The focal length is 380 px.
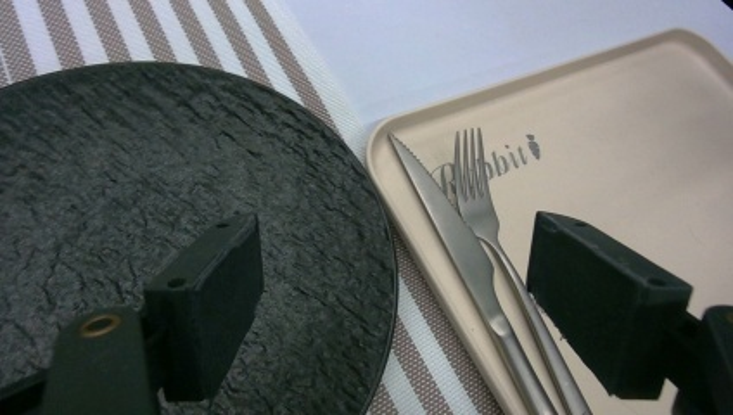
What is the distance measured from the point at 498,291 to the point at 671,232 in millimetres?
148

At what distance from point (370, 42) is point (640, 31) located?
0.949 feet

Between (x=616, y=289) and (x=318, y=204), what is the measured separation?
5.41 inches

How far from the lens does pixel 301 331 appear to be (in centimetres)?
16.2

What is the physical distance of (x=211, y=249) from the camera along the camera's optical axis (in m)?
0.079

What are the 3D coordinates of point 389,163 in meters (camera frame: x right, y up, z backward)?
(0.015, 0.026, -0.221)

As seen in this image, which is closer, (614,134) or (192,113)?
(192,113)

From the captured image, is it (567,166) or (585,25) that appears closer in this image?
(567,166)

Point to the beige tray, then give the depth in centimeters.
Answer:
[623, 128], 28.9 centimeters

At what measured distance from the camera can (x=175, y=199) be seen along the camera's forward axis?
17.5 cm

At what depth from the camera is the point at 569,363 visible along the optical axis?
0.196m

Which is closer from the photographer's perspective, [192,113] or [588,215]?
[192,113]

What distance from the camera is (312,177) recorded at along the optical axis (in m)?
0.190

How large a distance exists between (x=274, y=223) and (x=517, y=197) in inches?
5.91

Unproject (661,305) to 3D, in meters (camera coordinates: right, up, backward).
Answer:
(0.050, -0.017, -0.063)

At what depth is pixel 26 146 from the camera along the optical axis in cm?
16.3

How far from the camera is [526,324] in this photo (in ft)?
0.656

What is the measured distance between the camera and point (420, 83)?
0.854 ft

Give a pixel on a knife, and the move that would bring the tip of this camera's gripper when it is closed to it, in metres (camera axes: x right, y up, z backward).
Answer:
(448, 234), offset (0.036, -0.009, -0.096)
